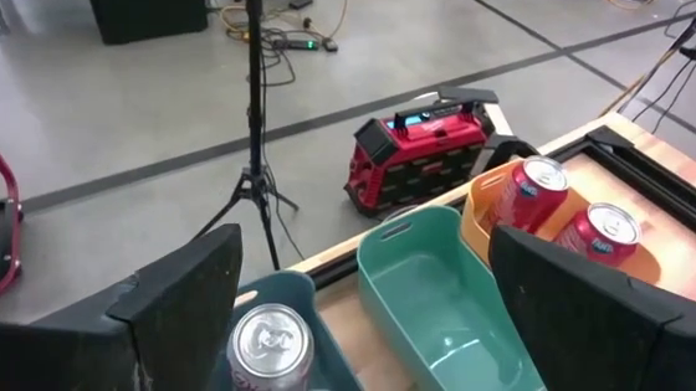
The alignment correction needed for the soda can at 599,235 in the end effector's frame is 263 mm to the right and 145 mm down.
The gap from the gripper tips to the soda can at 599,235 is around 401 mm.
